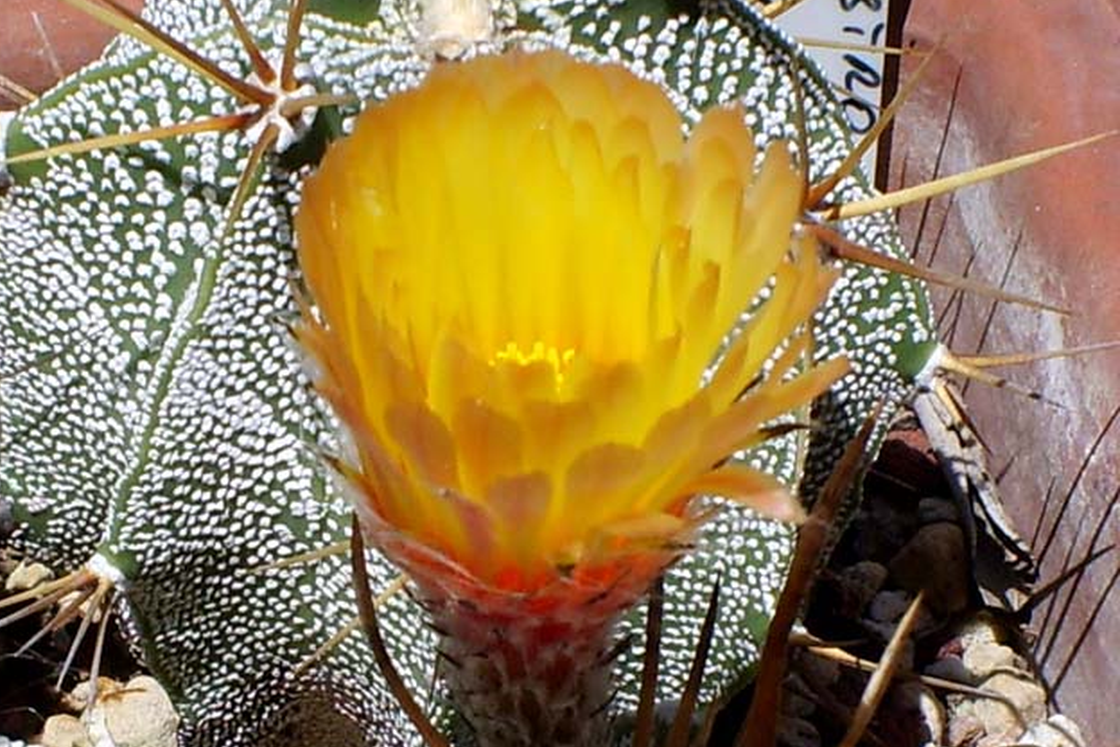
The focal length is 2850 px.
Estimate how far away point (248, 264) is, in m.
0.34
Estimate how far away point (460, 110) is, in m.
0.27
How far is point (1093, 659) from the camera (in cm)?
40.2
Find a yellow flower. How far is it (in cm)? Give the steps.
Position in the image: (555, 322)
Edge pixels: (544, 52), (566, 591)
Size in the image = √((566 - 544)² + (591 - 52)²) = 539 px
True size ≈ 4.9 cm
Distance = focal length · true size / size in the image = 2850 · 4.9 / 539 = 25.9 cm
